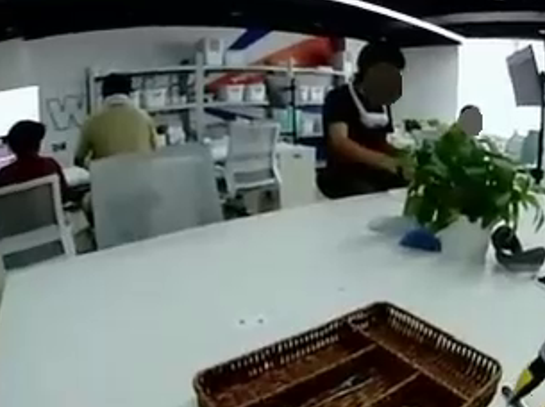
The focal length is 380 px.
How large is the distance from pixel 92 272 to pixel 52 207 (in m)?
1.145

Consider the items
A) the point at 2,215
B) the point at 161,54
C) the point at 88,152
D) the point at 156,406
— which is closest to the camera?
the point at 156,406

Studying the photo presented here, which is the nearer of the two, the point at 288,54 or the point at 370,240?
the point at 370,240

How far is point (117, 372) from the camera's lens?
0.501 metres

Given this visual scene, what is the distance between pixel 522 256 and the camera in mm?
761

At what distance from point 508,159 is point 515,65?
1654 mm

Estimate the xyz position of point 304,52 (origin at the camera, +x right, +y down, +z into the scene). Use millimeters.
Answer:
(507, -2554, 5984)

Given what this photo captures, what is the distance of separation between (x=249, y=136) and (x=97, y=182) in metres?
1.790

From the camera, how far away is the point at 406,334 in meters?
0.558

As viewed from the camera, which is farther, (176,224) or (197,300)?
(176,224)

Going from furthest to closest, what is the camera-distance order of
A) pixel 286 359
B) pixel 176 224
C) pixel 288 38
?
1. pixel 288 38
2. pixel 176 224
3. pixel 286 359

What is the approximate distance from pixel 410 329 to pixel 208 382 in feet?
1.076

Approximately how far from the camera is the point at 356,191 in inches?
68.02

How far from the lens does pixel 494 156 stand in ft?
2.506

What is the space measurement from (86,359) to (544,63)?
5.555m

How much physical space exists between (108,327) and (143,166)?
2.450ft

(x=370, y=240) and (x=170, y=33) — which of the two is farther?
(x=170, y=33)

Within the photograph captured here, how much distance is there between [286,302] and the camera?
0.702 metres

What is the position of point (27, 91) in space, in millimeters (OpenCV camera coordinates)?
(-1939, -952, 2457)

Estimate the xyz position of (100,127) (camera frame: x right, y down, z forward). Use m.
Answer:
(-1.034, -0.483, 2.093)

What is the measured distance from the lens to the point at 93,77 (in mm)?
4601

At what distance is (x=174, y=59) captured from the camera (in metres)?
5.165

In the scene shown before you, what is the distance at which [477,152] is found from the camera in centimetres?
78.6
